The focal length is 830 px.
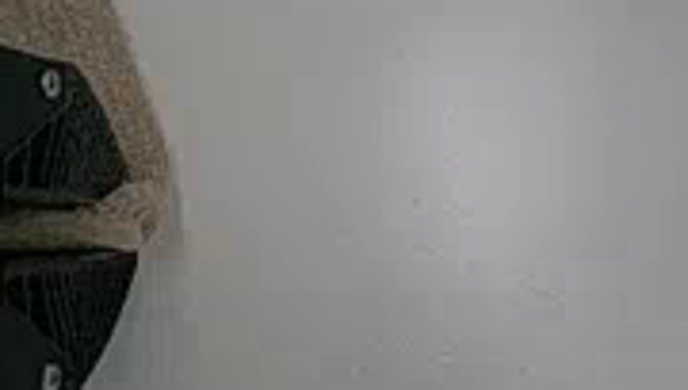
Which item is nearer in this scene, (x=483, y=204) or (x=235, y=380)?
(x=235, y=380)

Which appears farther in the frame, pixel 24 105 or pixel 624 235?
pixel 624 235

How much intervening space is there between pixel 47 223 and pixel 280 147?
7.4 centimetres

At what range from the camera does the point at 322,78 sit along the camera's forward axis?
27.2cm

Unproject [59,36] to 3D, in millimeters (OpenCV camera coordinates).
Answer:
(-75, -42, 230)

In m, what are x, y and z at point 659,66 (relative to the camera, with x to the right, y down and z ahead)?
(0.136, -0.055, 0.350)

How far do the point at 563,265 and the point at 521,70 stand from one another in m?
0.089

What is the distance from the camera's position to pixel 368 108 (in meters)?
0.271

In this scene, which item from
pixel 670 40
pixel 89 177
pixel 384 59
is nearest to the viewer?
pixel 89 177

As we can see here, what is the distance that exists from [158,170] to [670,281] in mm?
170

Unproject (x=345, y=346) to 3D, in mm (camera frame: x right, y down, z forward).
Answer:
(1, 39, 214)

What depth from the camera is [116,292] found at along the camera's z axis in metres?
0.183

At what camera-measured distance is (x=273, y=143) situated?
0.247 m

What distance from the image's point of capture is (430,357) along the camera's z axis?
8.66 inches

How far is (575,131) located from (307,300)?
0.136 m

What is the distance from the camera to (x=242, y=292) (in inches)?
8.40

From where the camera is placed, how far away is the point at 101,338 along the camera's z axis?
0.178 meters

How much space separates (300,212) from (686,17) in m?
0.248

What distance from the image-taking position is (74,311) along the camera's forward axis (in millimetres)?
169

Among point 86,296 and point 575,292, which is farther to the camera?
point 575,292

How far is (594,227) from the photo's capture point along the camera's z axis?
0.899 feet

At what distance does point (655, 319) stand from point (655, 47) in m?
0.151

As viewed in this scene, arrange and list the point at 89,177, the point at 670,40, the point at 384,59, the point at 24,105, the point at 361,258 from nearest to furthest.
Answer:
1. the point at 24,105
2. the point at 89,177
3. the point at 361,258
4. the point at 384,59
5. the point at 670,40
